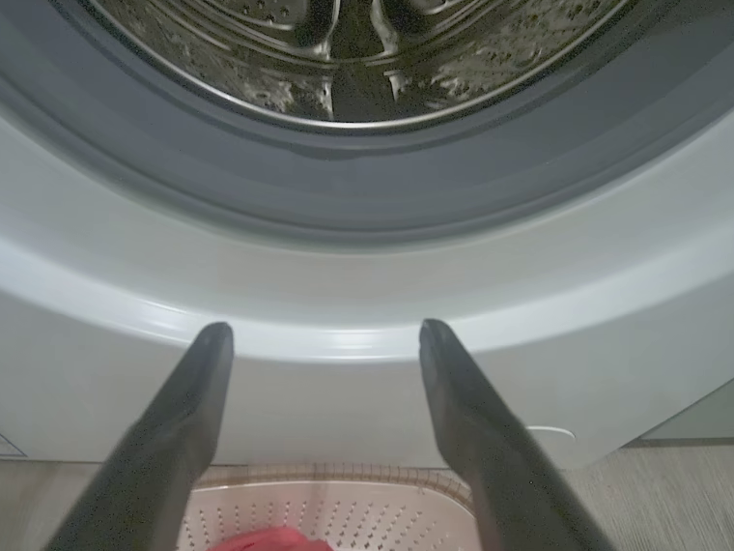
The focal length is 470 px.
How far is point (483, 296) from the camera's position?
274 millimetres

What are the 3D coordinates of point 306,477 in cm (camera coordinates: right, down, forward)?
(-4.3, 14.2, 32.0)

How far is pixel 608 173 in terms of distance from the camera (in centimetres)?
21.8

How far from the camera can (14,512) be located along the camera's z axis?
0.39 m

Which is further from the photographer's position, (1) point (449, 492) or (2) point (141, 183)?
(1) point (449, 492)

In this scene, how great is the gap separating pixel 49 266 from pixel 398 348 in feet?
0.64

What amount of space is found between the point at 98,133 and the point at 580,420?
38.4 cm

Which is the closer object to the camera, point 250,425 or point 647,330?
point 647,330

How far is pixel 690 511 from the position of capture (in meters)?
0.52

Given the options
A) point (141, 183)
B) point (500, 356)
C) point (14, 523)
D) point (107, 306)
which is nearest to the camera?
point (141, 183)

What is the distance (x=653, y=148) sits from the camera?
20.9 centimetres

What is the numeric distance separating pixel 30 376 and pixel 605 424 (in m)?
0.43

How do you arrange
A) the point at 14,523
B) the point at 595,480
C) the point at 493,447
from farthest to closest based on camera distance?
the point at 595,480 > the point at 14,523 > the point at 493,447

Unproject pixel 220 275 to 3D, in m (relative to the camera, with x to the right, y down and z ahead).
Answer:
(-0.078, 0.000, 0.248)

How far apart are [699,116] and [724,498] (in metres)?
0.56

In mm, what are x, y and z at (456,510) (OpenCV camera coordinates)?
(65, 170, 330)

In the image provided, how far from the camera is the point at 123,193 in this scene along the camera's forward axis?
205mm

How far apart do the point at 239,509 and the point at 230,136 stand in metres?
0.26

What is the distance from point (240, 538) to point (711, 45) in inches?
15.95

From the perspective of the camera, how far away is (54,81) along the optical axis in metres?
0.17

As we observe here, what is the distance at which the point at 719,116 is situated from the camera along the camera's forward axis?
19.9 cm

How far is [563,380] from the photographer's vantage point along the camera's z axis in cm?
32.3
